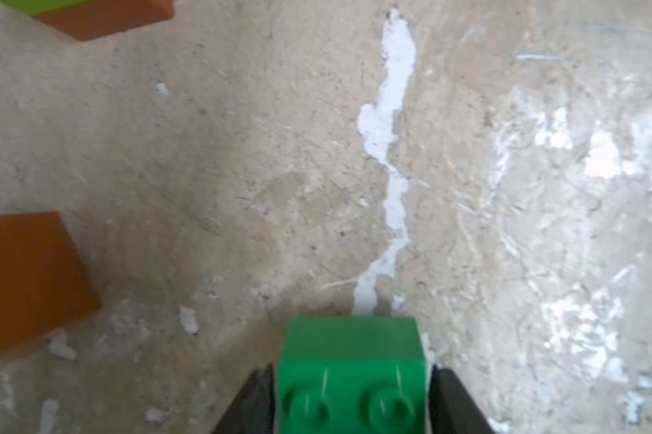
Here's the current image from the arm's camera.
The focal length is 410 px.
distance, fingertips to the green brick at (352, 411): 11 mm
